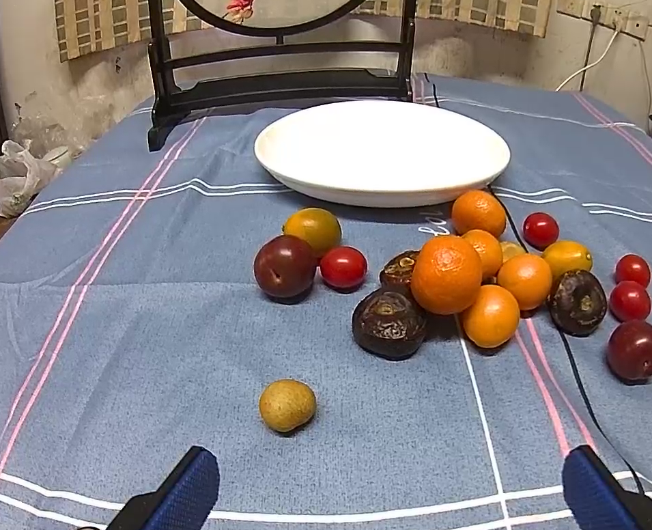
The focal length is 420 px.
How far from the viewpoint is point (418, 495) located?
0.17 meters

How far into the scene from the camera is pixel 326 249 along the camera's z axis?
298 mm

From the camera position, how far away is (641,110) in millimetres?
1093

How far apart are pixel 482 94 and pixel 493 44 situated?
0.61 metres

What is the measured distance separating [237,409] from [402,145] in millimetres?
360

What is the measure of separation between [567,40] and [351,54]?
673 mm

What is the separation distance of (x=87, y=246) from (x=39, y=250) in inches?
2.60

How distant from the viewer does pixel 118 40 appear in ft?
3.39

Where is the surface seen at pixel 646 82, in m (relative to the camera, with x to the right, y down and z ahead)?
(1.046, -0.694, 1.036)

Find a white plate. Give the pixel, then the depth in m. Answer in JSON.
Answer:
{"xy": [383, 121], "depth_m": 0.505}

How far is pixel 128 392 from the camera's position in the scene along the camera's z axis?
22.5 centimetres

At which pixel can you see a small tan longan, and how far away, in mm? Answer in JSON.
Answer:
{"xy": [287, 406], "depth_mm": 192}

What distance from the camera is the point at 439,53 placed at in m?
1.14

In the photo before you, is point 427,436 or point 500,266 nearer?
point 427,436

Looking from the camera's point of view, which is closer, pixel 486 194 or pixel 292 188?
pixel 486 194

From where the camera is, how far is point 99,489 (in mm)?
174

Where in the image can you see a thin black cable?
(573, 363)

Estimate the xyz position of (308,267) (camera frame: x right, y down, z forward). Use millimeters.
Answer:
(-11, 1, 269)

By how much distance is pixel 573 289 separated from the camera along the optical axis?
23.7 cm

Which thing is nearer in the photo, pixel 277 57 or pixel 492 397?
pixel 492 397
